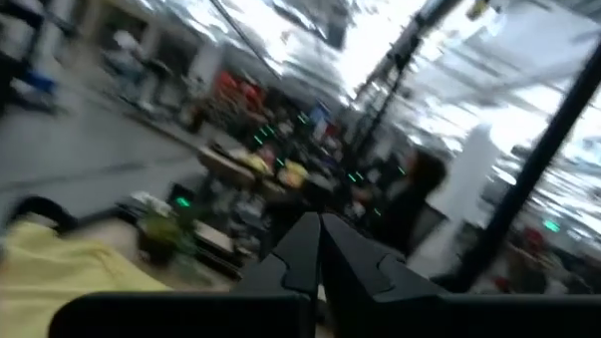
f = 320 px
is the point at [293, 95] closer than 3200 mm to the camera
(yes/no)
No.
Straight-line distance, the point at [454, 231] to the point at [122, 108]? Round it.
I'd say 533 cm.
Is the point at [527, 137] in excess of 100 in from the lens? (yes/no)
Yes.
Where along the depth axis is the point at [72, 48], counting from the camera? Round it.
Close to 447 cm.
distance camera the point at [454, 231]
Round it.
Roughly 439 cm from the viewpoint.
